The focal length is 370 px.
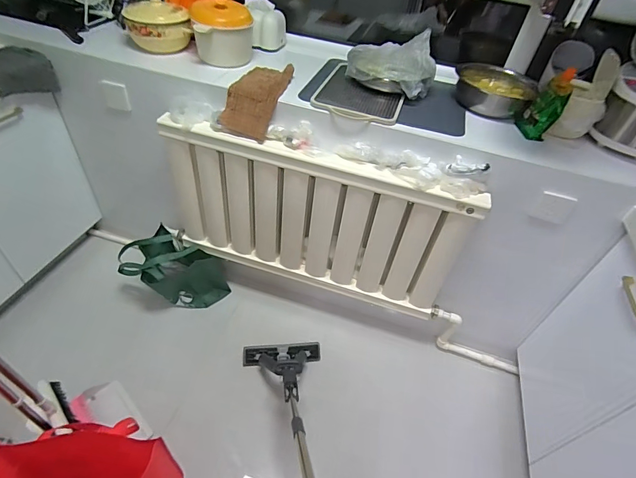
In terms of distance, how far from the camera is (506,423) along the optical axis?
130.1 cm

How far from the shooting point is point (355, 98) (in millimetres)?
1110

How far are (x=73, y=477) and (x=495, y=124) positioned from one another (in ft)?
4.700

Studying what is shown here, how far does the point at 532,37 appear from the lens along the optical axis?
115.7cm

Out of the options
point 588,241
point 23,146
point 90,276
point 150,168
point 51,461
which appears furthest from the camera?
point 150,168

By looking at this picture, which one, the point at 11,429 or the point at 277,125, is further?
the point at 11,429

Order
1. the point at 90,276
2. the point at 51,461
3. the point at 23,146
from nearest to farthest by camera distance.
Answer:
1. the point at 51,461
2. the point at 23,146
3. the point at 90,276

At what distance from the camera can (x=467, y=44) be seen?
1.365m

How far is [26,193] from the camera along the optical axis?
1326mm

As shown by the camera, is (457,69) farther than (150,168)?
No

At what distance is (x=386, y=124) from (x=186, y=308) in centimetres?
103.8

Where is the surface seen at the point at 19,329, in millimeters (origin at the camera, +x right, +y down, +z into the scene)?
(-1108, 334, 1375)

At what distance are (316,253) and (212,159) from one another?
0.467 meters

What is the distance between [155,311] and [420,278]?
3.312ft

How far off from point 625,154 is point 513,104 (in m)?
0.324

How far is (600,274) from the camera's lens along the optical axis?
3.405 ft

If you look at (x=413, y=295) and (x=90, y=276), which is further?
(x=90, y=276)

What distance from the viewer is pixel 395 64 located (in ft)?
3.554

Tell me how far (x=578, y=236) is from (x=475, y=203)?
0.369 m

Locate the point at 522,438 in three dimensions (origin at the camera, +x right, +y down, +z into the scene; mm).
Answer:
(686, 668, 1241)

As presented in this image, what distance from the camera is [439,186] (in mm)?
994

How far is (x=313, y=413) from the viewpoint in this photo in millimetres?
1326

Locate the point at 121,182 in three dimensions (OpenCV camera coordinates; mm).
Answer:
(-854, -246, 1609)
